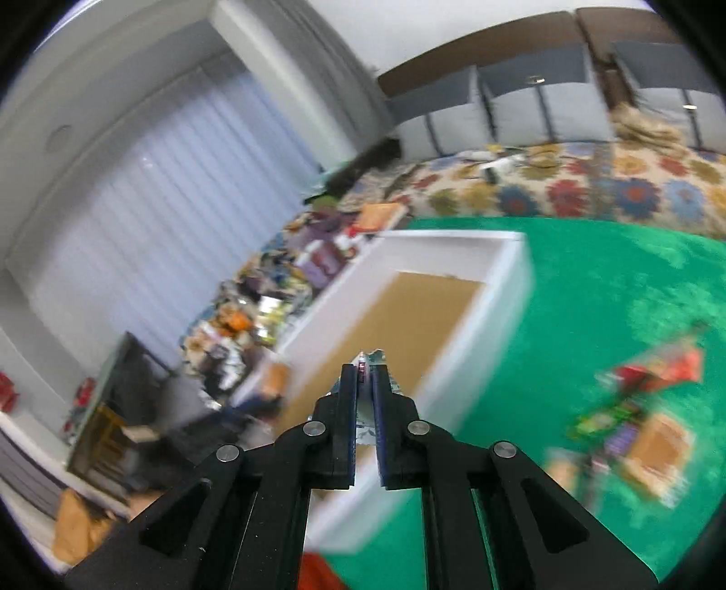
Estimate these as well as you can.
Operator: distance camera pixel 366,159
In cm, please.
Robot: 157.1cm
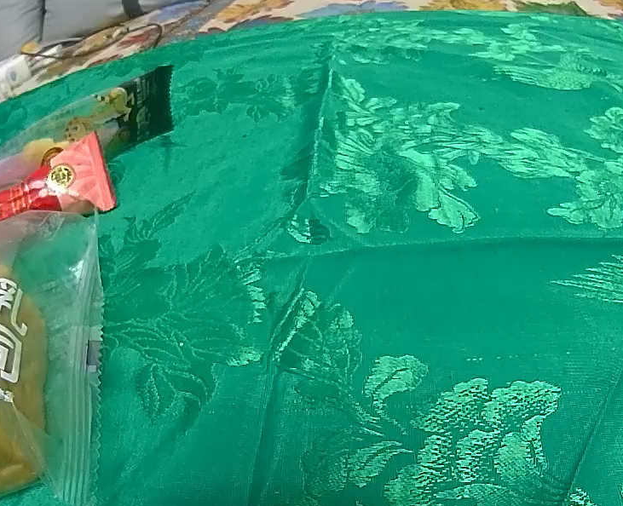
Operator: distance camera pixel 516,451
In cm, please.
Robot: 11.5cm
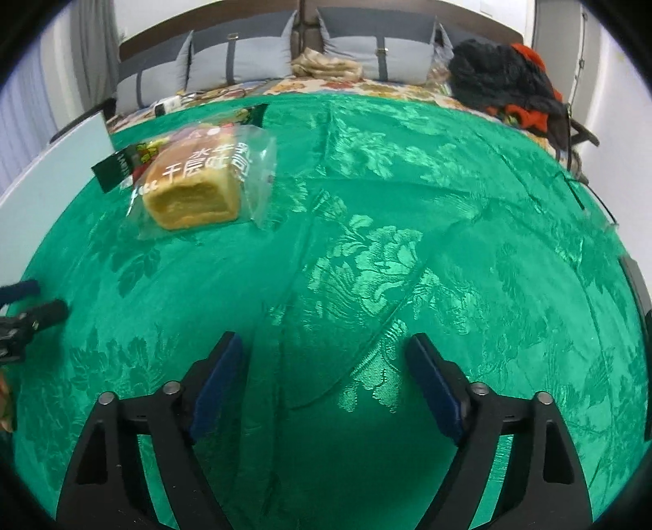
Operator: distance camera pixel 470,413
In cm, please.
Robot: 6.0cm
